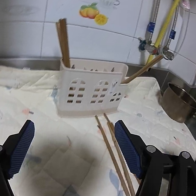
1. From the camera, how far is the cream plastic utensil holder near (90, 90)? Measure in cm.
32.0 centimeters.
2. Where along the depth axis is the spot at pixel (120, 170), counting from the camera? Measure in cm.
25.8 centimeters.
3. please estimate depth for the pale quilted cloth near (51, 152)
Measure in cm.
25.0 centimeters.
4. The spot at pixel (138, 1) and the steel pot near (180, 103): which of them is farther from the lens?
The steel pot near (180, 103).
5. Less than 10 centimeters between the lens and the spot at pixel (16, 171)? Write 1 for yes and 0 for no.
1
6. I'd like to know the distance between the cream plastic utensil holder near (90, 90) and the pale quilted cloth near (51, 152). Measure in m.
0.170 meters.
